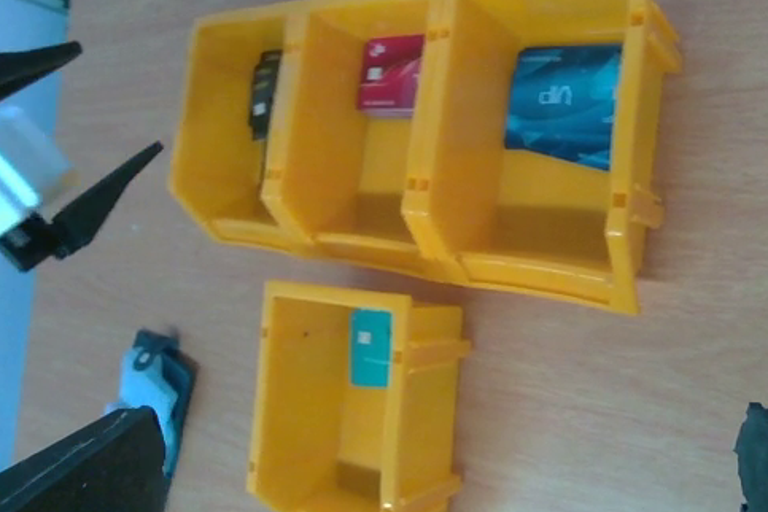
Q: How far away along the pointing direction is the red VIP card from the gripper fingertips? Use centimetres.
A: 38.3 cm
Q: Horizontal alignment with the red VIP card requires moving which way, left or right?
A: left
